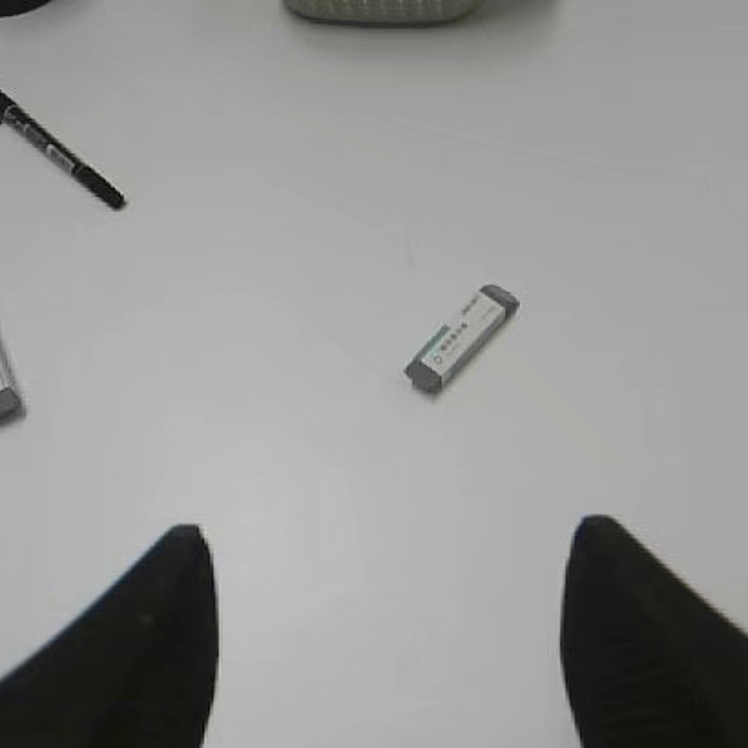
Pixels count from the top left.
distance, fingertips to the eraser at pixel (x=493, y=305) = 28.3cm.
